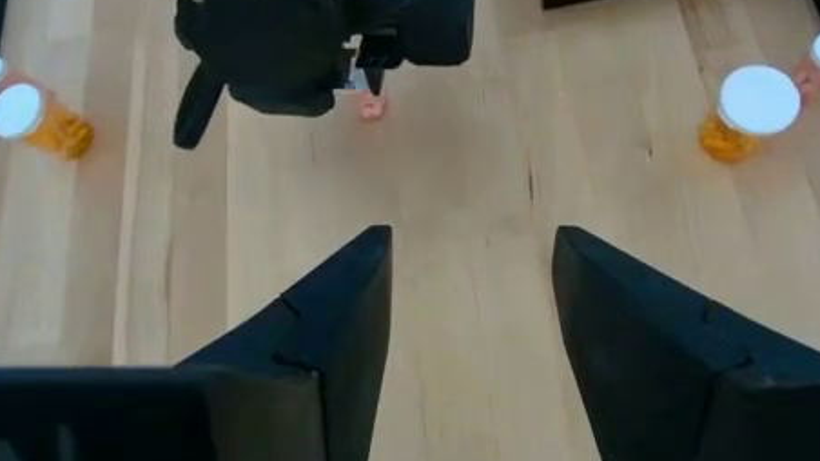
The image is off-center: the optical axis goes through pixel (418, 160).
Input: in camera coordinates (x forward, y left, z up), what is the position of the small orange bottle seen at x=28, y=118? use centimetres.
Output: (45.4, 30.5, 3.2)
